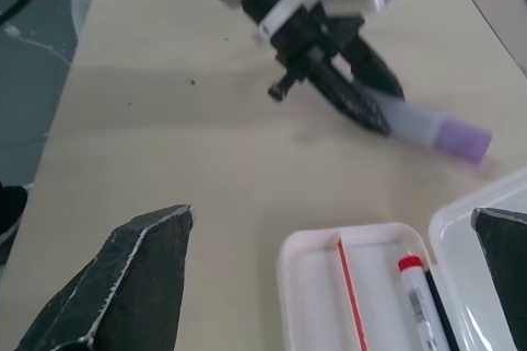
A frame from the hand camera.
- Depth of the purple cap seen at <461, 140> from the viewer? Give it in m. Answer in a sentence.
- The camera is separated from the purple cap seen at <461, 140> by 0.295 meters.
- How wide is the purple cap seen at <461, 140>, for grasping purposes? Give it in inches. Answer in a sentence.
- The true width of the purple cap seen at <461, 140> is 0.9 inches.
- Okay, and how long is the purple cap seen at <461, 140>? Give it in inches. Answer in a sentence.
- The real-world length of the purple cap seen at <461, 140> comes to approximately 1.4 inches.
